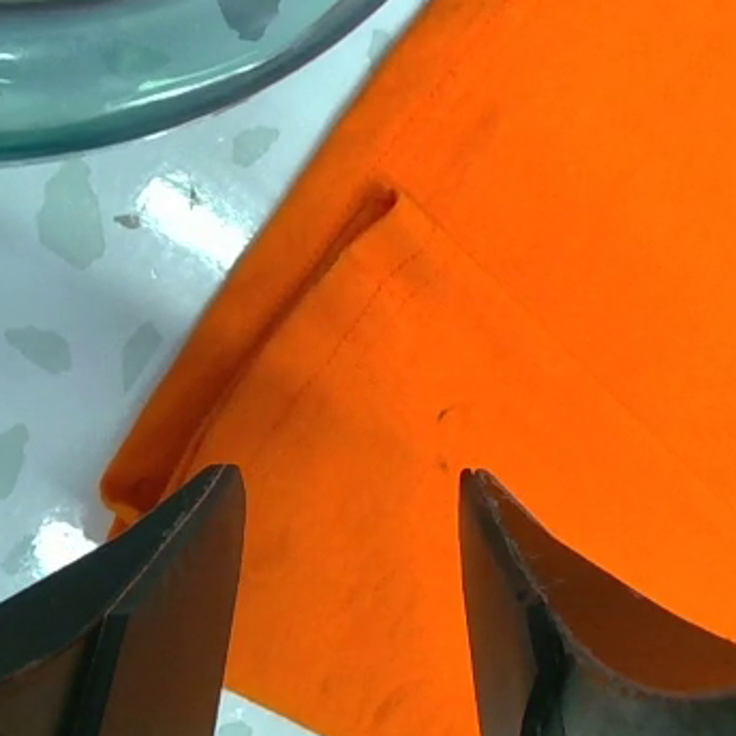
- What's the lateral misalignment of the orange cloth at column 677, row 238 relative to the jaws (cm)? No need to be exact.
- right 9 cm
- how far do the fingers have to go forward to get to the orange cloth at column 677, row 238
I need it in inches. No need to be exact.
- 4 in
